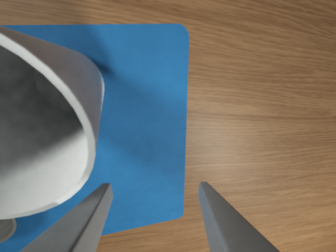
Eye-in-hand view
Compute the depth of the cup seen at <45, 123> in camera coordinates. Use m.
0.128
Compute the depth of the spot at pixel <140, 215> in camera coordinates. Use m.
0.259
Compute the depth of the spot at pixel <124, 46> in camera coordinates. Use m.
0.141
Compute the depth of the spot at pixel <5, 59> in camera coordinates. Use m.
0.100
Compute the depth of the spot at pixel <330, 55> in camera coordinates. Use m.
0.190
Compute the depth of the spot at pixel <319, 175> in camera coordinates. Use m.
0.318
